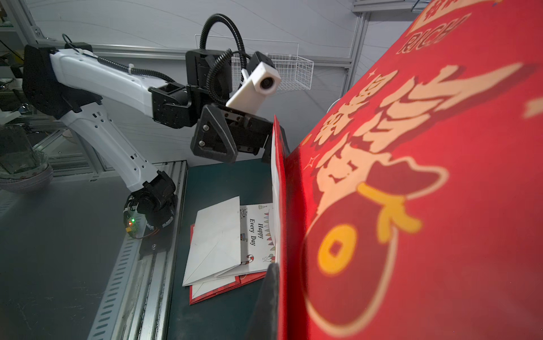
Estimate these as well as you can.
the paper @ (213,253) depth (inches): 18.2
